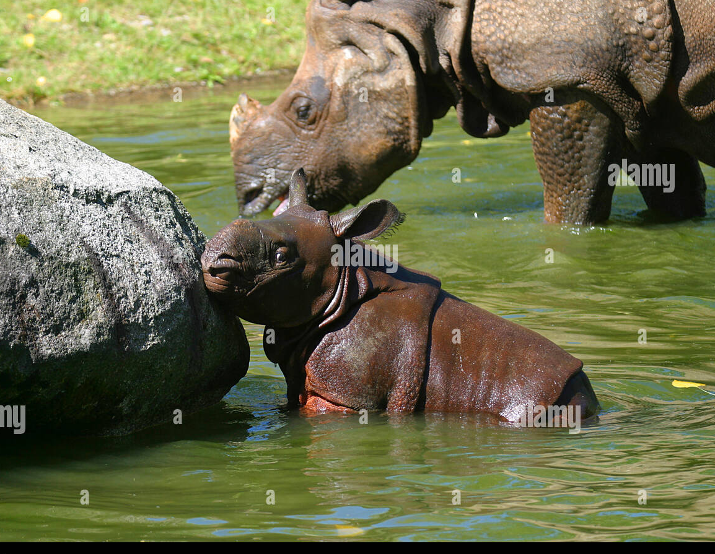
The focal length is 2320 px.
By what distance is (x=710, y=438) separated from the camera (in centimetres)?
1009

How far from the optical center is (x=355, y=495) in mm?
8825

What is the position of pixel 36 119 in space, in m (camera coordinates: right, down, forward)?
(-1.46, -0.72, 10.55)

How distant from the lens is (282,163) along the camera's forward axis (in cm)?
1983

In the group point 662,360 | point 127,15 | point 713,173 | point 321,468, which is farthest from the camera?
point 127,15

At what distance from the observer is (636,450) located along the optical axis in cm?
979

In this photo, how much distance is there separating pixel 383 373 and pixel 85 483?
203 cm

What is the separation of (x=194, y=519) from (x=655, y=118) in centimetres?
925

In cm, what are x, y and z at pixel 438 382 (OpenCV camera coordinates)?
(38, 49, 1086)

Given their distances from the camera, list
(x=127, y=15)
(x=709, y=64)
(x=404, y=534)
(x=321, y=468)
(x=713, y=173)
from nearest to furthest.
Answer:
(x=404, y=534) < (x=321, y=468) < (x=709, y=64) < (x=713, y=173) < (x=127, y=15)

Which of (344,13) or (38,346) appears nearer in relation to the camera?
(38,346)

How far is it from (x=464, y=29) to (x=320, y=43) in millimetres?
1871

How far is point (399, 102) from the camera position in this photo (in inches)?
719

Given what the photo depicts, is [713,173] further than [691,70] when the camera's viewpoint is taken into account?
Yes

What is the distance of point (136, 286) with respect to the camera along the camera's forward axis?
979cm

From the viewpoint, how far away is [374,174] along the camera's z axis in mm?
19237

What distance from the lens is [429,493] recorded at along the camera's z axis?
8817mm

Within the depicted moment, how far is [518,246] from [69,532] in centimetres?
1057

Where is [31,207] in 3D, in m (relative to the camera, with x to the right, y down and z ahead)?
(-1.31, -0.28, 9.33)

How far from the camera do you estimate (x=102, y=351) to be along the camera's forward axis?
9.56 meters

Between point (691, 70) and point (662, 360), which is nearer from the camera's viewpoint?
point (662, 360)

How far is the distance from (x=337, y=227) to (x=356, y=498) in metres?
2.53
